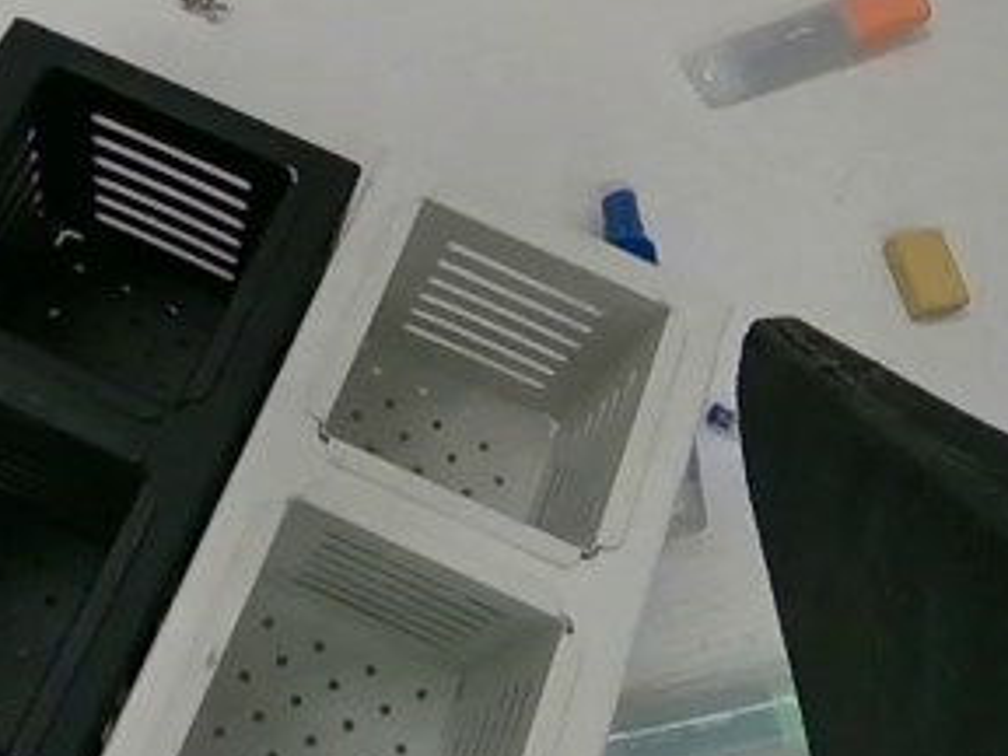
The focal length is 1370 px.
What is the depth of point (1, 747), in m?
0.389
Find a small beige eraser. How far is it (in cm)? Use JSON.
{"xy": [922, 264], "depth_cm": 53.3}
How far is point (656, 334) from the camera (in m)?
0.376
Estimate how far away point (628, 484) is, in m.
0.344
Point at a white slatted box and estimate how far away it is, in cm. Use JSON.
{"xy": [362, 729], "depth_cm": 40.6}
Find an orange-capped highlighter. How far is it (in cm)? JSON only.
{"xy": [782, 54], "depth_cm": 58.2}
